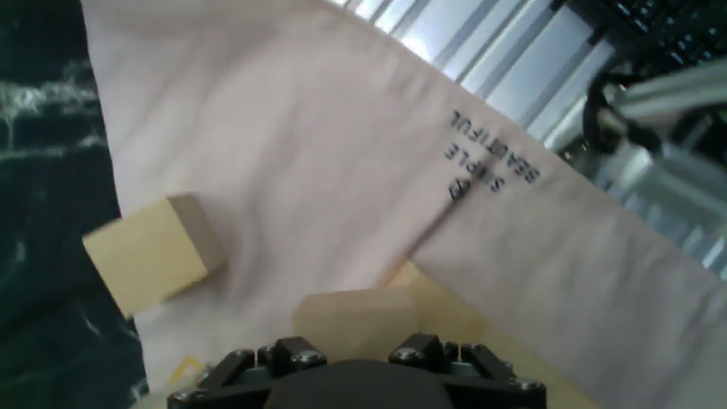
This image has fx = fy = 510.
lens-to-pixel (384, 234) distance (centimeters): 39.7
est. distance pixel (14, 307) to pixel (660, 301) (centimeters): 49.7
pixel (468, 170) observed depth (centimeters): 39.8
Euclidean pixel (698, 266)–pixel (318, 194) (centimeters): 30.5
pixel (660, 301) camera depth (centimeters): 40.9
